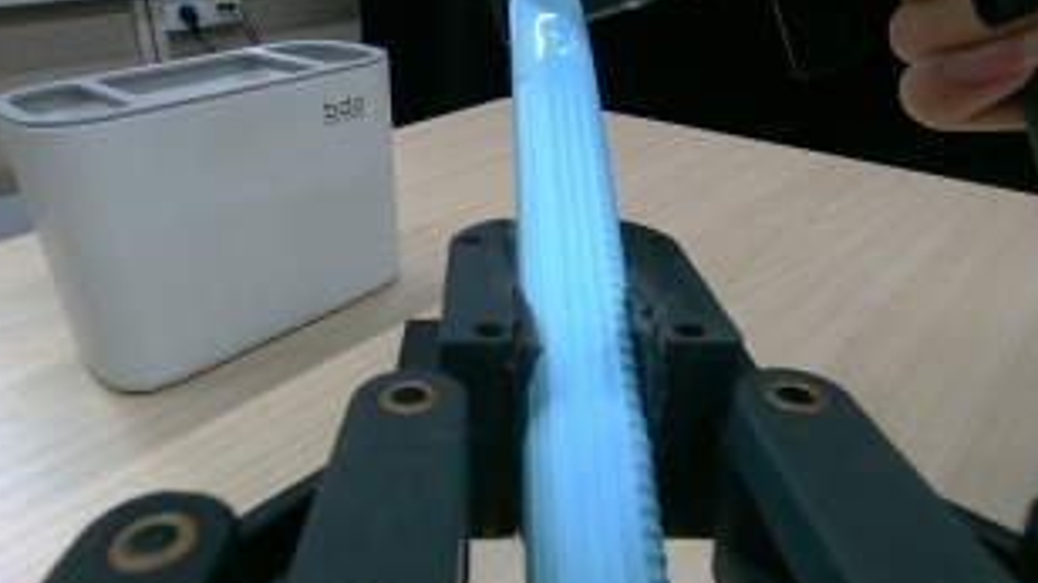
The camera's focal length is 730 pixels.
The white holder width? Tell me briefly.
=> Just about 5.4 inches.
